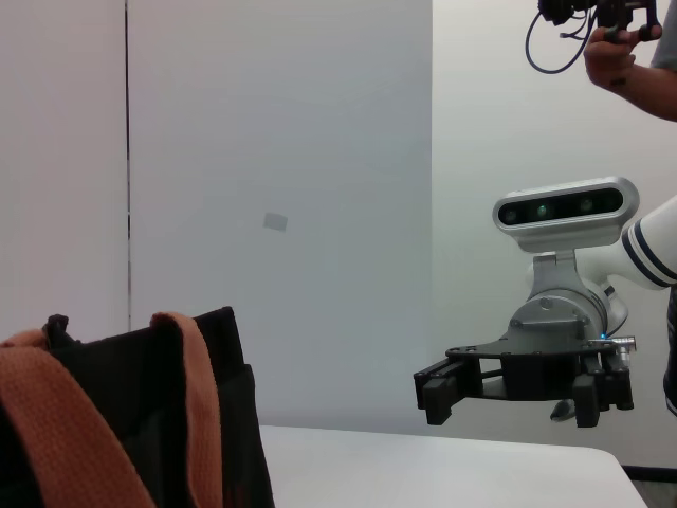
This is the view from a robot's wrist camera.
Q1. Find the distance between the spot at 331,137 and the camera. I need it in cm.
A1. 83.0 cm.

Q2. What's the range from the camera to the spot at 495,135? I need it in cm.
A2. 201.6 cm.

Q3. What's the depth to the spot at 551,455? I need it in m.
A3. 0.744 m.

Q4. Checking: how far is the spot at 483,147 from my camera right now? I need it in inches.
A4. 79.5 in.

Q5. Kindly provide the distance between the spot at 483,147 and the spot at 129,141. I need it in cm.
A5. 140.0 cm.

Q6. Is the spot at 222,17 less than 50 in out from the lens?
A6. Yes.

